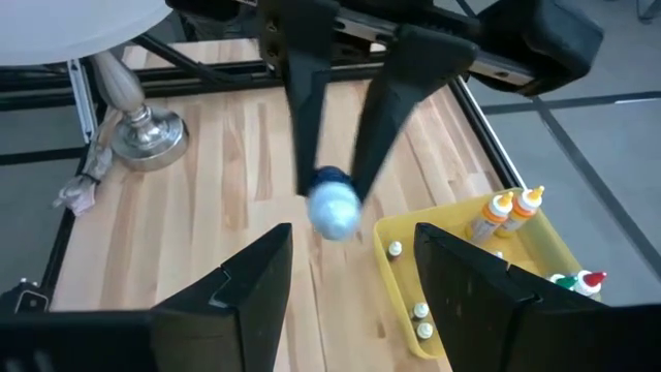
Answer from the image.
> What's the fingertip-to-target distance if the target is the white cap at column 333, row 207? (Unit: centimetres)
1.4 centimetres.
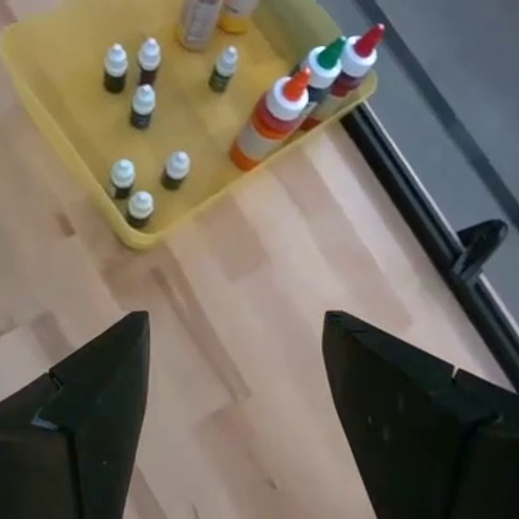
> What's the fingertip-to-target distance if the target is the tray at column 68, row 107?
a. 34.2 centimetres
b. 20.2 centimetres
a. 34.2 centimetres
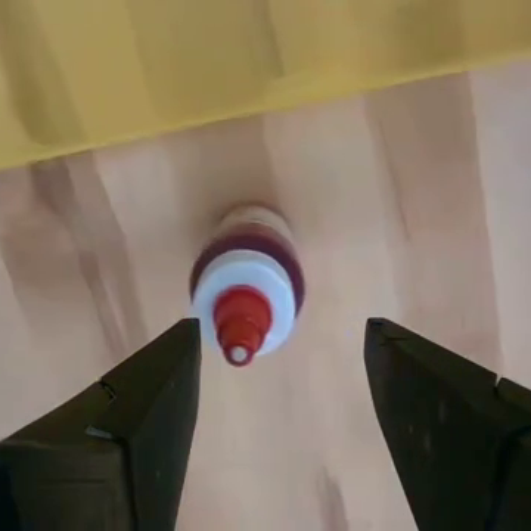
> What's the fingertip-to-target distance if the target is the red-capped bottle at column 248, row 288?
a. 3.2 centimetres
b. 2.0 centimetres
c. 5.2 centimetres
b. 2.0 centimetres
